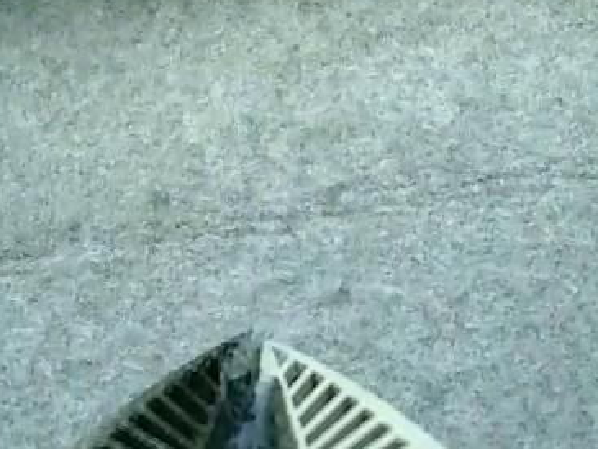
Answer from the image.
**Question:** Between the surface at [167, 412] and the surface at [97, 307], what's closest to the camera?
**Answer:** the surface at [167, 412]

